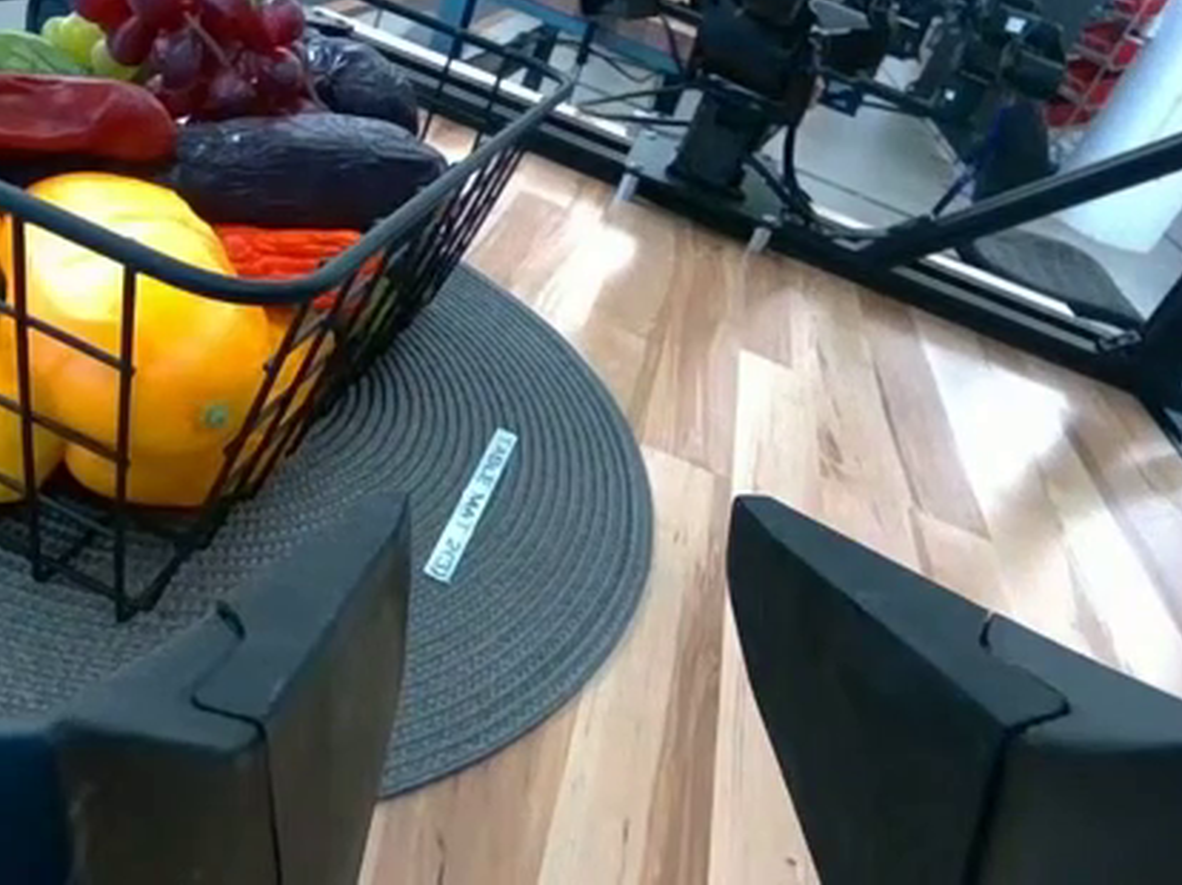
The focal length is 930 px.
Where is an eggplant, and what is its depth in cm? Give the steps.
Pixel: (309, 169)
Opposite edges: (307, 228), (311, 114)
Apparent size = √((311 - 307)² + (228 - 114)²) = 114 px
Physical size ≈ 3.8 cm
Distance from the camera = focal length × physical size / apparent size = 930 × 3.8 / 114 = 31.0 cm
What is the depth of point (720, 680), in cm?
30.4
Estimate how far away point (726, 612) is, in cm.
33.5
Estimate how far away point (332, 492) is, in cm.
31.8
